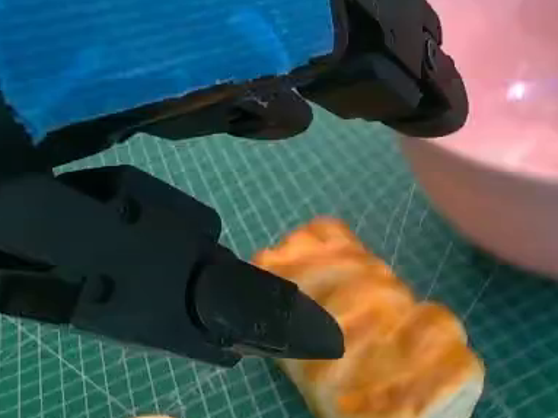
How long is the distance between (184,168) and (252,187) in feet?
0.186

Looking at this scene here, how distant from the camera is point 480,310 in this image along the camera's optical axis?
251mm

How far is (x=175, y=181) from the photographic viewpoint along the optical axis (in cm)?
37.9

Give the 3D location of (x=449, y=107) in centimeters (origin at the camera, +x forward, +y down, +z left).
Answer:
(13.2, -2.4, -4.0)

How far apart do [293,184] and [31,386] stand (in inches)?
6.85

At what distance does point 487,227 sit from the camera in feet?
0.695

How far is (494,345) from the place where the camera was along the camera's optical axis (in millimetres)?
236

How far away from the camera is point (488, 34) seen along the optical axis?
0.958ft

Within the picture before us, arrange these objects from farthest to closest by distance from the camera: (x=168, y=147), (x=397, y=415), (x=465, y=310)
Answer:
1. (x=168, y=147)
2. (x=465, y=310)
3. (x=397, y=415)

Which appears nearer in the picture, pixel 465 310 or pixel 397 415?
pixel 397 415

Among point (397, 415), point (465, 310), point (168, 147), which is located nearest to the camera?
point (397, 415)

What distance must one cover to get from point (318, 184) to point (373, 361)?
164 mm

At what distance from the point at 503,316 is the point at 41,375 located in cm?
21.7

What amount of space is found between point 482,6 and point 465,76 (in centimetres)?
3.6

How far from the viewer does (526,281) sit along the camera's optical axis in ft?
0.843

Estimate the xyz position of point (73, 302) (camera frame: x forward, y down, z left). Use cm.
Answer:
(8.1, 1.3, 2.8)

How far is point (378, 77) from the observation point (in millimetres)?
103

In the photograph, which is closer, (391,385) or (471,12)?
(391,385)

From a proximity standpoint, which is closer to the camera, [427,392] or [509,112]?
[427,392]

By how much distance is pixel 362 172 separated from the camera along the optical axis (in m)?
0.346

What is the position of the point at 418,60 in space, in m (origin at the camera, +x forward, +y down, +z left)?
(0.112, -0.030, -0.028)

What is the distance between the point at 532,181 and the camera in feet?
0.571
